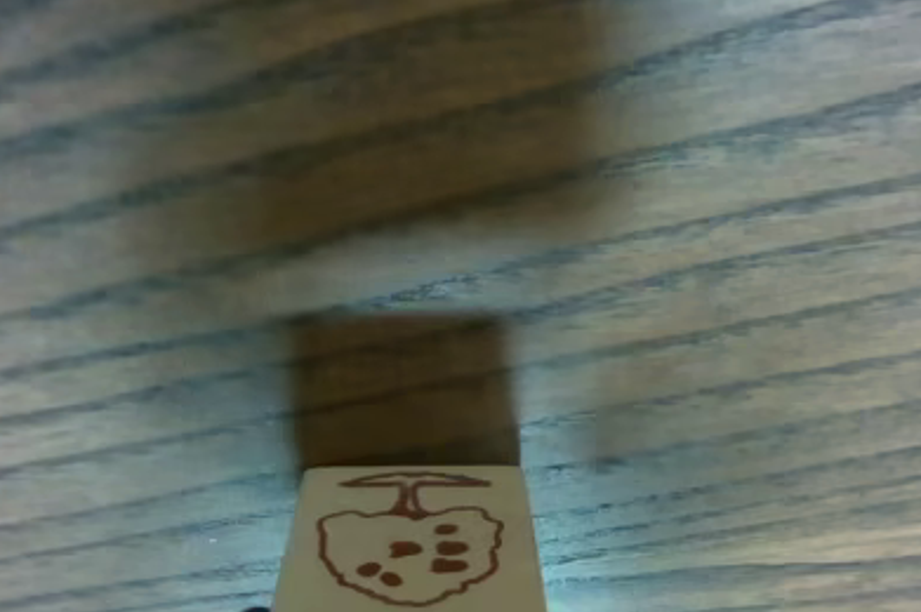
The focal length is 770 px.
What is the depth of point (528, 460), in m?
0.109
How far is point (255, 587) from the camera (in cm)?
11.8
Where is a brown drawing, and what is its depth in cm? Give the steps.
Location: (406, 554)
Opposite edges: (321, 539), (500, 539)
Apparent size = 500 - 321 = 179 px
True size ≈ 2.2 cm
Depth = focal length · true size / apparent size = 770 · 2.2 / 179 = 9.5 cm
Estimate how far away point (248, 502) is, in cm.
11.0
